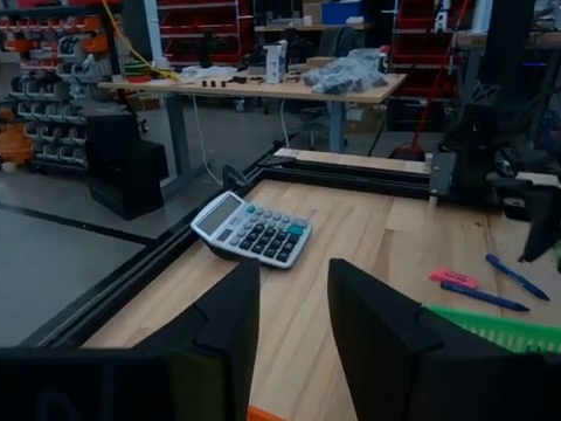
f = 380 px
Point 136,119 sits 84 inches from the camera.
Looking through the camera, point 134,117 is about 84 inches away.
Seen from the camera, point 60,277 lies at a depth of 72 inches.
Along the camera's viewing axis, point 331,208 is 24 inches out.
Along the camera's viewing axis, point 270,361 is 14 inches out.
Of point 429,323 and point 99,306, the one sitting further away is point 99,306.
